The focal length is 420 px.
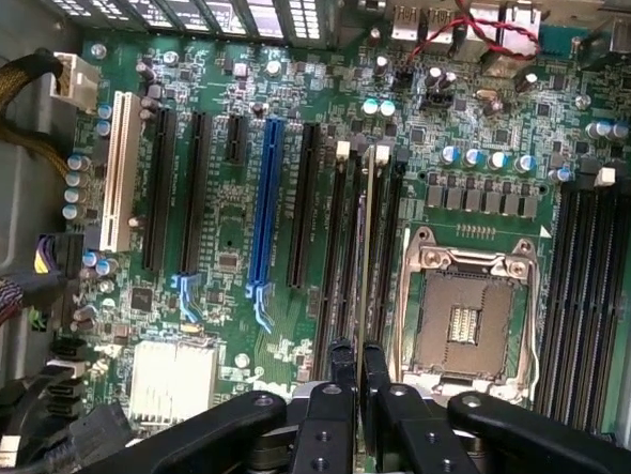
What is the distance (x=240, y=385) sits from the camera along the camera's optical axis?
0.787 feet

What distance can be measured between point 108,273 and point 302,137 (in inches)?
5.19

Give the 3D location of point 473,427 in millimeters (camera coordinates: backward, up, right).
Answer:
(-97, -44, 37)

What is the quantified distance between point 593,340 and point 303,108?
0.670ft

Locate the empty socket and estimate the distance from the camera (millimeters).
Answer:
(472, 319), 231 millimeters

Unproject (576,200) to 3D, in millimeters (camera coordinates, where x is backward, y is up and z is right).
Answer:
(-225, 20, 142)

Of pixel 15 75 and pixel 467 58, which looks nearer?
pixel 15 75

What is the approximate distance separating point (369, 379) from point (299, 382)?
123 mm

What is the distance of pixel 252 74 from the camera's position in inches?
9.24

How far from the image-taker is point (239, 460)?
95 mm

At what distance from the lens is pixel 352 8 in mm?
217

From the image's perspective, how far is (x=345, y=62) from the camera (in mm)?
232

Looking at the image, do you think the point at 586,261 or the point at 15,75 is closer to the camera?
the point at 15,75

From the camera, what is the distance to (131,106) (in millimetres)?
223

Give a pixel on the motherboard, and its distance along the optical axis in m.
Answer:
(227,234), 0.238 m

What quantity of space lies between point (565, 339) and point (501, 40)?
0.160 meters

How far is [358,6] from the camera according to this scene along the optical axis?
0.209 metres

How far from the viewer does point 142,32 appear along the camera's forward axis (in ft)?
0.775

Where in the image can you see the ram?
(365, 245)
